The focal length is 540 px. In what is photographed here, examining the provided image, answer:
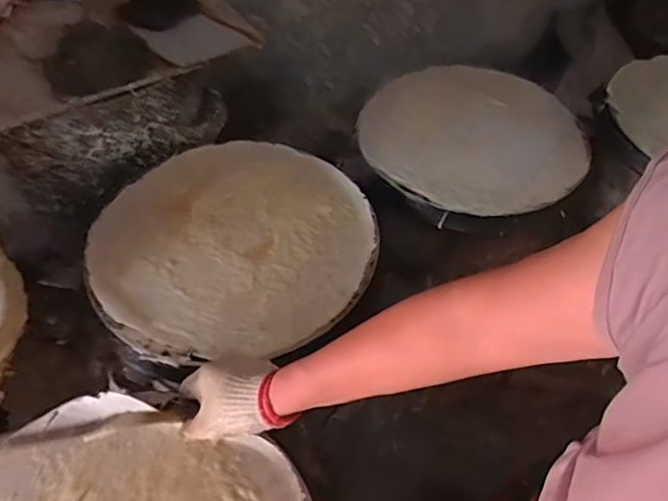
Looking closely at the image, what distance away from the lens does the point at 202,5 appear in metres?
1.01

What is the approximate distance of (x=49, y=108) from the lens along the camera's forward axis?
0.84 metres

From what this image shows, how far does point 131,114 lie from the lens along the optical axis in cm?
89.9

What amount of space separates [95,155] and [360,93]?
2.906 ft

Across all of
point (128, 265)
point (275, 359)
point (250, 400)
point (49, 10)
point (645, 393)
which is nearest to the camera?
point (645, 393)

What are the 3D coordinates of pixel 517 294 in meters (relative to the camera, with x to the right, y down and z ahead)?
(0.132, 0.032, 0.383)

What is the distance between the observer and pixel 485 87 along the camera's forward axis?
3.185 feet

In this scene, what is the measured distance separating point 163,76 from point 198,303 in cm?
40.6

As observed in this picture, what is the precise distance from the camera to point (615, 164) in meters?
0.98

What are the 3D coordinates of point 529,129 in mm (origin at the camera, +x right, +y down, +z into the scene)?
(342, -211, 927)

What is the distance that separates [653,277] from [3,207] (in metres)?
1.43

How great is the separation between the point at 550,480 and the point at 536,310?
0.22m

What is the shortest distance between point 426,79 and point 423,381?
659mm

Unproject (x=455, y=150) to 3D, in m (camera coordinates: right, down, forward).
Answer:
(0.203, -0.167, 0.895)

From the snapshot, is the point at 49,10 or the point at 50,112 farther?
the point at 49,10

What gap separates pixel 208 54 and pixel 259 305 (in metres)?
0.45

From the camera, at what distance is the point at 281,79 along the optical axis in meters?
1.51

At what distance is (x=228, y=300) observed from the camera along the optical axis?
710mm

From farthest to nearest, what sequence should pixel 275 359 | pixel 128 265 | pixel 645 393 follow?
pixel 128 265 > pixel 275 359 > pixel 645 393

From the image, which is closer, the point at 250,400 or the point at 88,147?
the point at 250,400

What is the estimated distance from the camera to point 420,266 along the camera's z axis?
998 mm

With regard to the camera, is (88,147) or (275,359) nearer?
(275,359)

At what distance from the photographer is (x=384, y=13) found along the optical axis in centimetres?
142.5
